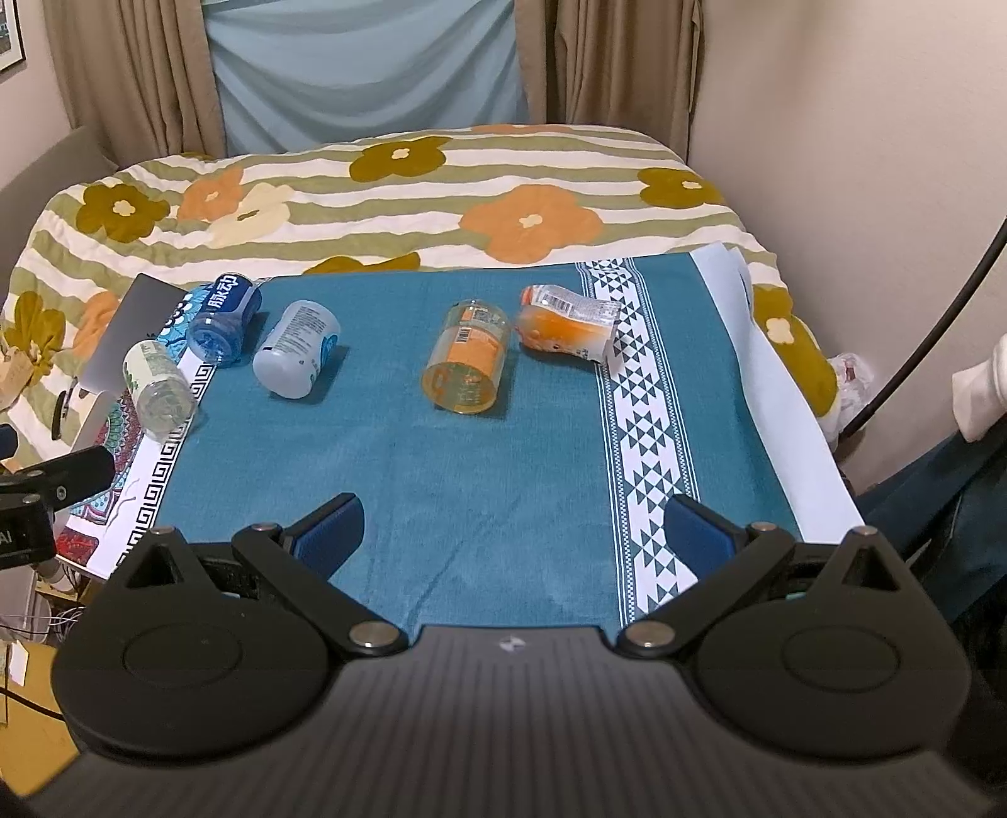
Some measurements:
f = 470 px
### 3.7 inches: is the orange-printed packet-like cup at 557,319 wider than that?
no

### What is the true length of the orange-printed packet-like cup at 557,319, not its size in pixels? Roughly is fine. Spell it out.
three inches

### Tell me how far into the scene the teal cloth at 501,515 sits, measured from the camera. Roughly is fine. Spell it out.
thirteen inches

